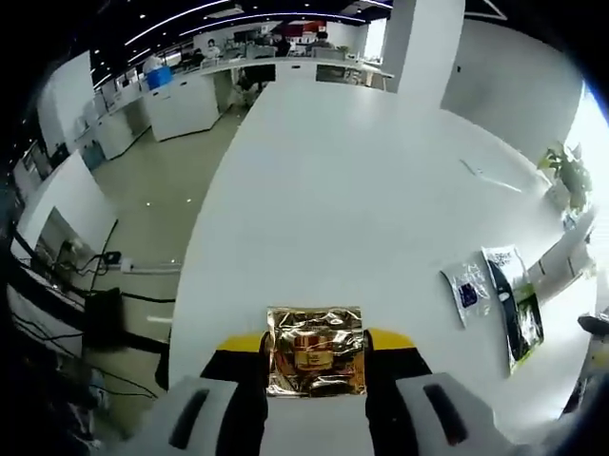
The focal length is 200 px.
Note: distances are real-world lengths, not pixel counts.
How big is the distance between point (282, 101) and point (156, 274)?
108.1 centimetres

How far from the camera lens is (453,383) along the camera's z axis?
47mm

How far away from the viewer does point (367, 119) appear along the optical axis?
0.354 m

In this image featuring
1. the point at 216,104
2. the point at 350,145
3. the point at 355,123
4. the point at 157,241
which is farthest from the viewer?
the point at 216,104

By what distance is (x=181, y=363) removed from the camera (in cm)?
9.9

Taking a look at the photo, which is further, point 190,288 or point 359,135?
point 359,135

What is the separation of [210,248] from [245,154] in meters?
0.147

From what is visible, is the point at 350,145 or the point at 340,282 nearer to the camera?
the point at 340,282

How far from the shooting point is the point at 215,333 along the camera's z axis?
0.383 ft

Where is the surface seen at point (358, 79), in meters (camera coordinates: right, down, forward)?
(0.624, -2.223, 2.068)

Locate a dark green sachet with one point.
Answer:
(519, 318)

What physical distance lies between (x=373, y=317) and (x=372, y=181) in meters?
0.155

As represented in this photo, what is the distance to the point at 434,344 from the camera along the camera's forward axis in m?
0.122

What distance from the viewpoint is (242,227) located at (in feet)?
0.560

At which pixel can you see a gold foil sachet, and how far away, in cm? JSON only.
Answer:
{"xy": [316, 350], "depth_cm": 9.8}

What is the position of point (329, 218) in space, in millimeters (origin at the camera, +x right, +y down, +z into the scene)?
(15, -19, 184)

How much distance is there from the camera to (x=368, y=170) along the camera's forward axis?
9.27 inches

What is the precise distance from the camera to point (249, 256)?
0.155m

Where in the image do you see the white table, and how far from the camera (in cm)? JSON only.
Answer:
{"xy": [362, 190], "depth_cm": 21.2}

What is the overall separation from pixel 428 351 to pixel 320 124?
0.353 meters
